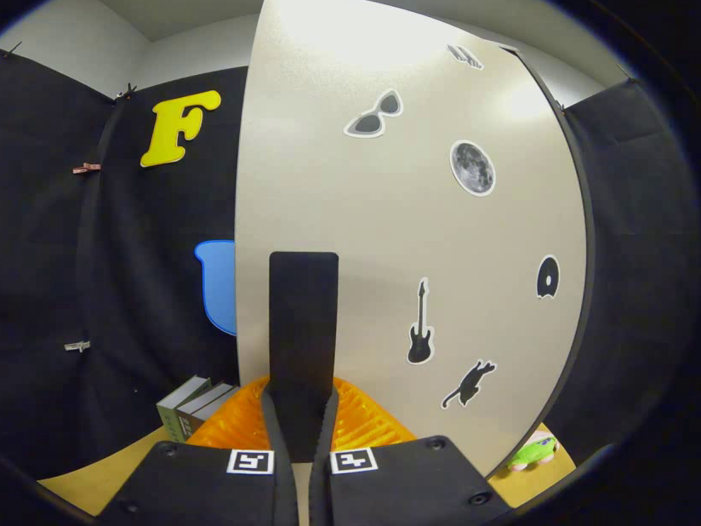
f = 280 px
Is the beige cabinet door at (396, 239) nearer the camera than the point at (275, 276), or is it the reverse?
the point at (275, 276)

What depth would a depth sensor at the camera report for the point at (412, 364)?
6.8 in

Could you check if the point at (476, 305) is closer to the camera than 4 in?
no

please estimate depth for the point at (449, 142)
6.7 in

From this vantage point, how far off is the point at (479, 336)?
7.1 in

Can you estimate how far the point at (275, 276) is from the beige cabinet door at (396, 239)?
3.3 in

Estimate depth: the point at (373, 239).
6.5 in

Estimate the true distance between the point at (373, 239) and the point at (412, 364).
3.9 in

